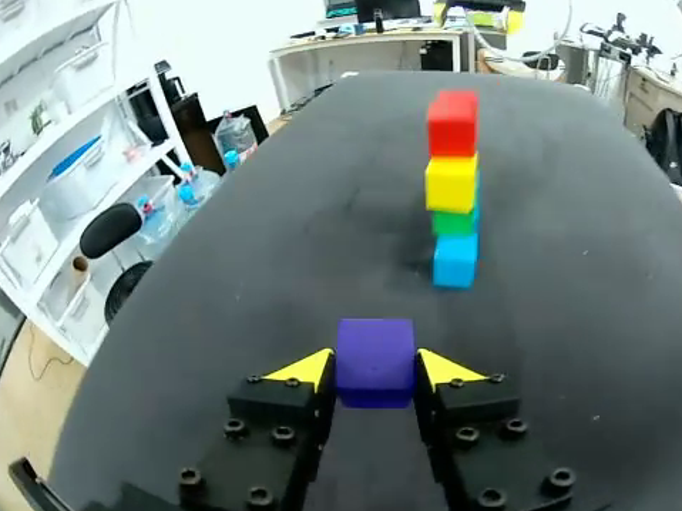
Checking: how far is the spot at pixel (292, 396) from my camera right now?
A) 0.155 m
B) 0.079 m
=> B) 0.079 m
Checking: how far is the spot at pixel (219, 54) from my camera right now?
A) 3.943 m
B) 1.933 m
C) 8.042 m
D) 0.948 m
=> B) 1.933 m
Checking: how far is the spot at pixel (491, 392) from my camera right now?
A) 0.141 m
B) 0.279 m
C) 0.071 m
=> C) 0.071 m
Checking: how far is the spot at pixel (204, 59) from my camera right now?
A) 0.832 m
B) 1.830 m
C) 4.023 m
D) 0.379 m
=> B) 1.830 m
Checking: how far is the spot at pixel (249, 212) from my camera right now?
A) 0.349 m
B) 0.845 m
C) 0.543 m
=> A) 0.349 m
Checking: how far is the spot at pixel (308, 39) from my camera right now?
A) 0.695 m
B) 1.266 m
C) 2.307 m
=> C) 2.307 m
